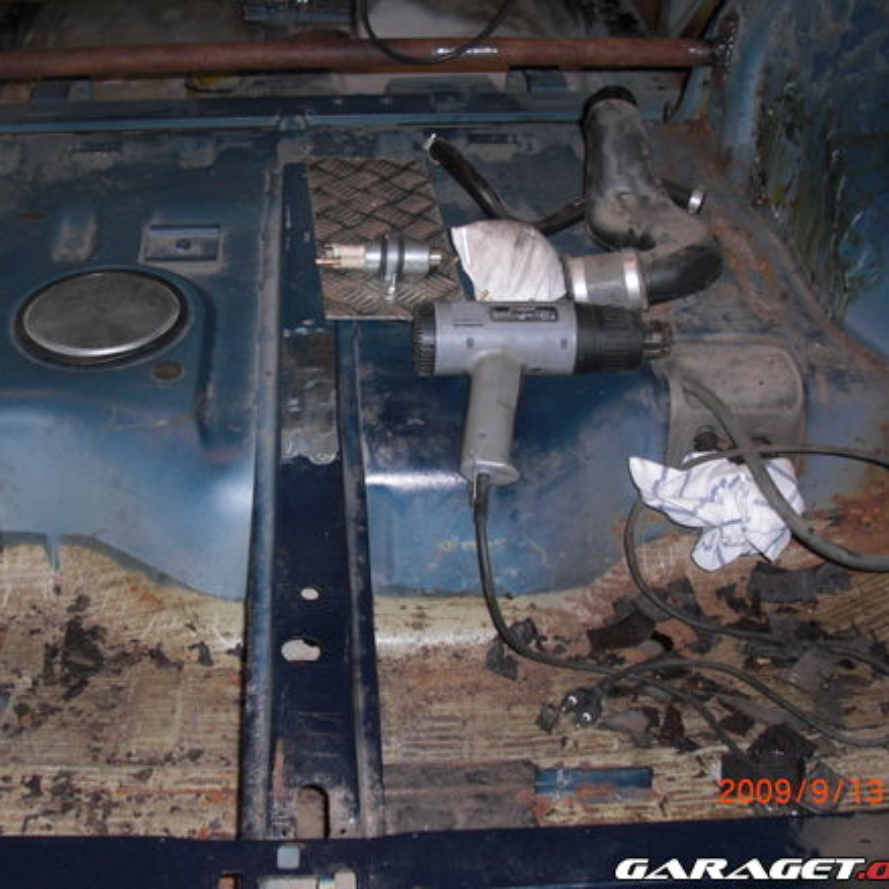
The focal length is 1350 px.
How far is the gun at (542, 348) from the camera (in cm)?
122.4
